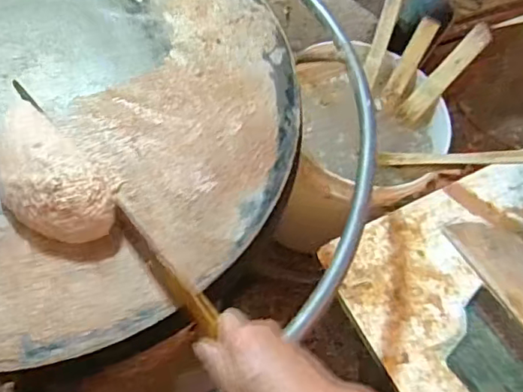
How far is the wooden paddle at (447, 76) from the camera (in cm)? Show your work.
Endpoints: (488, 26), (403, 121)
Actual span ≈ 20.6 cm
Span in pixels = √((488 − 403)² + (121 − 26)²) = 127 px
Focal length ≈ 560 px
Distance = focal length × actual span / span in pixels = 560 × 20.6 / 127 = 90.8 cm
